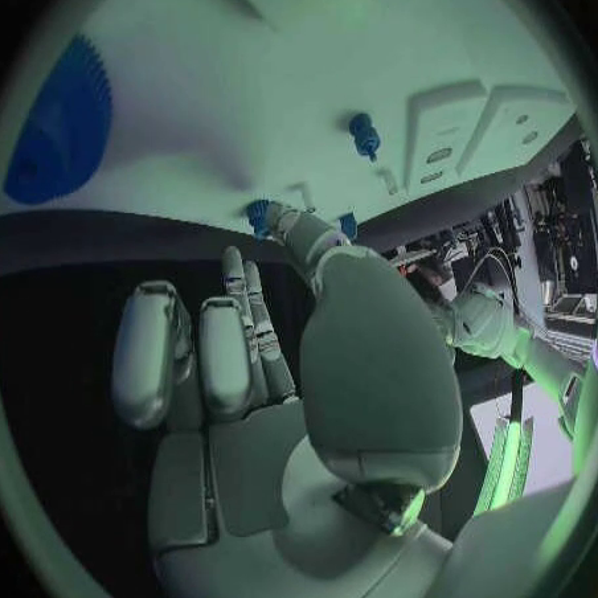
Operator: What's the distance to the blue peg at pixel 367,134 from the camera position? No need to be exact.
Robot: 8 centimetres or so.
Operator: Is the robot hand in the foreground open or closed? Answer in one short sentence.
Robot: The hand looks partly open, with its fingers extended.
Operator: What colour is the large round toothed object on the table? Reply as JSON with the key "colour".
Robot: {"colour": "blue"}
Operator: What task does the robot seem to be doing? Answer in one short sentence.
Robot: The robot seems to be handling small blue parts on a pale tabletop.
